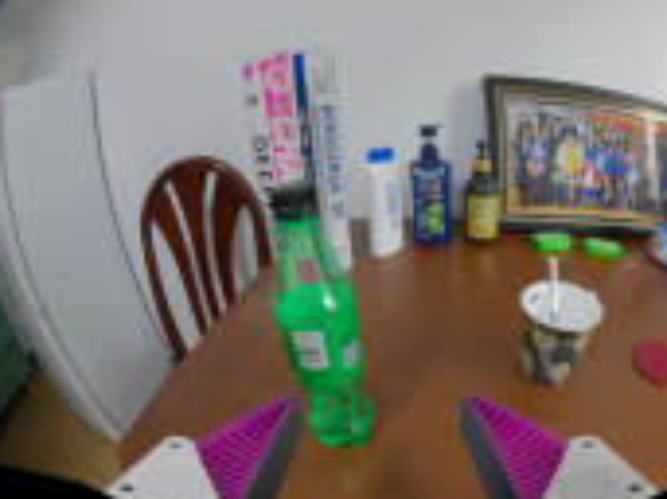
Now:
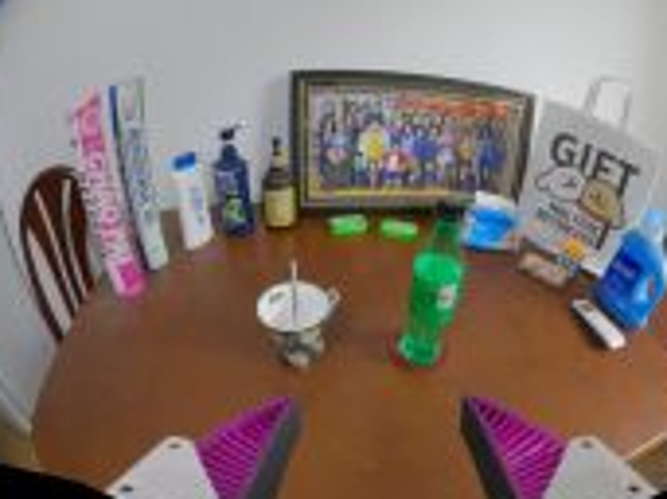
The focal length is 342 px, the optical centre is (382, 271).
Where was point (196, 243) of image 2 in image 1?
[387, 250]
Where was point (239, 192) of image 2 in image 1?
[441, 197]
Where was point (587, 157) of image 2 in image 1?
out of view
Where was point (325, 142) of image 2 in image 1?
[524, 153]
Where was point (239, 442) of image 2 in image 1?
on the gripper
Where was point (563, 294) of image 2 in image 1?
out of view
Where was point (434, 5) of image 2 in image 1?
[600, 23]
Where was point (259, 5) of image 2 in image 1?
[437, 8]
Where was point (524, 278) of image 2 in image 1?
out of view
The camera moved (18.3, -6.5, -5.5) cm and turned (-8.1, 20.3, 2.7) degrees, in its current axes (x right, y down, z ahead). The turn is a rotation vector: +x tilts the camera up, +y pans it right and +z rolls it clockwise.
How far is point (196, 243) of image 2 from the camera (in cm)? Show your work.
Same point in image 1: (387, 250)
Lens distortion: too large to triangulate
Estimated depth: about 67.8 cm
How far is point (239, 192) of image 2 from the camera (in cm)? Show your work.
Same point in image 1: (441, 197)
Lens distortion: too large to triangulate
Estimated depth: about 66.7 cm
